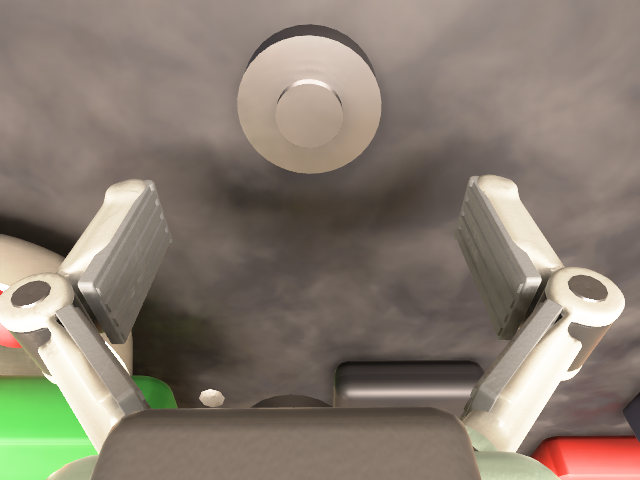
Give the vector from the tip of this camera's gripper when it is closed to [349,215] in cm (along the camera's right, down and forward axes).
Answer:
(1.7, -0.1, 6.3)

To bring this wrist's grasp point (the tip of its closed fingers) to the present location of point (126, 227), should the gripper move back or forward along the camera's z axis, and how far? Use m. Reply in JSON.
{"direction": "back", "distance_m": 0.025}

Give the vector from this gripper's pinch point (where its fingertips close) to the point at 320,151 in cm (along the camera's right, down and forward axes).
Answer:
(0.3, -2.4, 2.5)

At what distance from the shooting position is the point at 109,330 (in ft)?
0.349

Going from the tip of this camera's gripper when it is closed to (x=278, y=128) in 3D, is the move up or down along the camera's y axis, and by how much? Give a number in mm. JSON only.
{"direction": "up", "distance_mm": 31}

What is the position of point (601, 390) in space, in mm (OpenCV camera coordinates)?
(208, 111, 307)

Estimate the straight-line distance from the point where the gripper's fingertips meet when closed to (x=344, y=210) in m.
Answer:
0.063

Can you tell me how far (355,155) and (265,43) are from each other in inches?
2.02

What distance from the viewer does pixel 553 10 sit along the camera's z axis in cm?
14.0

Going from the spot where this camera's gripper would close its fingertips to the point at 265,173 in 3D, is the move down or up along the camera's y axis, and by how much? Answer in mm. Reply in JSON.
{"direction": "up", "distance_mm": 19}

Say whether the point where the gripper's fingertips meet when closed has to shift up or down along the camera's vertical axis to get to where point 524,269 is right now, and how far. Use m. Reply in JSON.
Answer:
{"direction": "down", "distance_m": 0.018}

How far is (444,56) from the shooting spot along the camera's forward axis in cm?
15.0

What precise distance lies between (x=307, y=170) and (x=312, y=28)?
5.1 centimetres

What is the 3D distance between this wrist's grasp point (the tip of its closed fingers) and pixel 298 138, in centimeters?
3.2

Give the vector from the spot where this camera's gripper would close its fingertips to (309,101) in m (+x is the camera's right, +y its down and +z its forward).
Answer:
(-0.001, -0.037, 0.008)

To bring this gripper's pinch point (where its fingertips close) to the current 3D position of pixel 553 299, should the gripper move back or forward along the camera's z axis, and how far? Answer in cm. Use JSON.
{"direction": "back", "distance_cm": 4.5}

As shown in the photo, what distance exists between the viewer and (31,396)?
7.22 inches

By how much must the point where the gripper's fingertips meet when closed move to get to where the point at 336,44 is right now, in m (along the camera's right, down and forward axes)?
(0.008, -0.053, -0.001)

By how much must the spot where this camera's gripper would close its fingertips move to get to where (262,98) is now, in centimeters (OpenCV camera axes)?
(-1.8, -4.0, 1.1)

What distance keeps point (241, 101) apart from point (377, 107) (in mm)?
49
